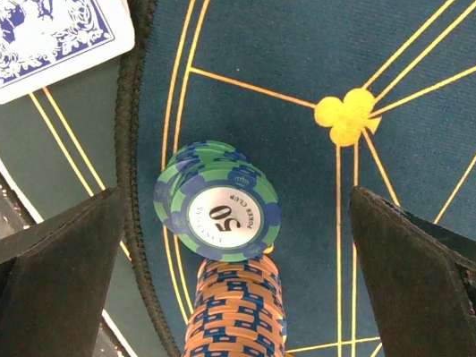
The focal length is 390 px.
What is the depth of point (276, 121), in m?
0.15
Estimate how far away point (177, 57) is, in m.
0.15
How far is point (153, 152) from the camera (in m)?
0.17
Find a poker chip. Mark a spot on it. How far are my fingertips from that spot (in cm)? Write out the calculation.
Where the fingertips would meet: pixel (233, 216), depth ≈ 14.8 cm
Poker chip: pixel (214, 195), depth ≈ 13.7 cm
Ahead = object depth - fingertip depth = 13.7 - 14.8 = -1.1 cm
Right of the fingertips ≈ -0.7 cm
Down from the fingertips ≈ -0.9 cm
Straight-line distance = √(ahead² + right² + down²) = √((-1.1)² + (-0.7)² + (-0.9)²) = 1.6 cm
